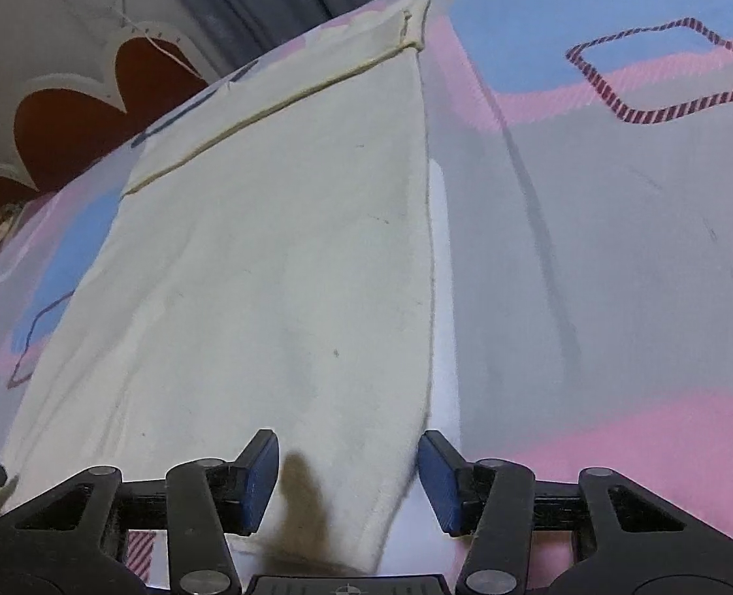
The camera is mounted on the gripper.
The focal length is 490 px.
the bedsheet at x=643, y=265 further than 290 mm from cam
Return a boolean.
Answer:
False
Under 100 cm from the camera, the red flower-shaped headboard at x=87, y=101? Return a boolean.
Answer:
False
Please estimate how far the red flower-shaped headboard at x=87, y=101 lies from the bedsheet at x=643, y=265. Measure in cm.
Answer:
193.8
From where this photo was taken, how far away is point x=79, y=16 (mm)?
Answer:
1304
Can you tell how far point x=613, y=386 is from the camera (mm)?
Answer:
140
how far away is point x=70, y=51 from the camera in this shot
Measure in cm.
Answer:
139.1
